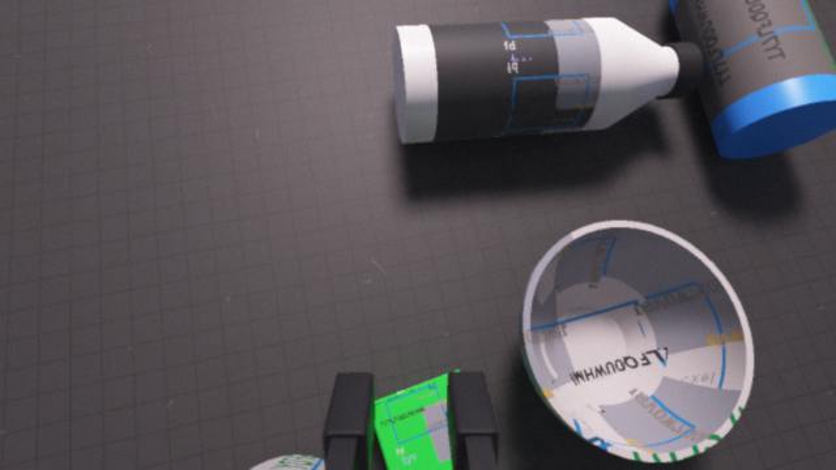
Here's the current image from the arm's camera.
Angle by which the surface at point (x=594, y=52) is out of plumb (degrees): 76
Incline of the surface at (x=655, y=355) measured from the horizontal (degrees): 48
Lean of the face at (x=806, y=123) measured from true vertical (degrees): 0
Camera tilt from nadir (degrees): 19
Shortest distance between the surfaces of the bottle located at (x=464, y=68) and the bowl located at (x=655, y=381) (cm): 6
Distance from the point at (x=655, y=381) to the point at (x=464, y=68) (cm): 17
